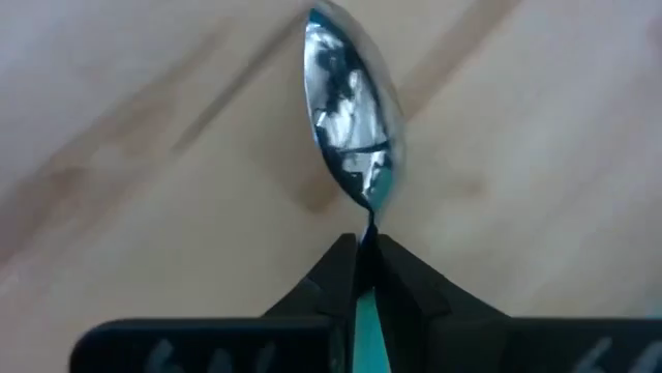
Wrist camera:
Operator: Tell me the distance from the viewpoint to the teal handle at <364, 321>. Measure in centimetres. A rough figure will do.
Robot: 10cm
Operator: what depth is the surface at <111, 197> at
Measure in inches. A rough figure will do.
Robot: 3in
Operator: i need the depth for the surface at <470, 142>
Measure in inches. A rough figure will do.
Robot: 4in
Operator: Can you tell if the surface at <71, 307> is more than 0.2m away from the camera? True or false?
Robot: False
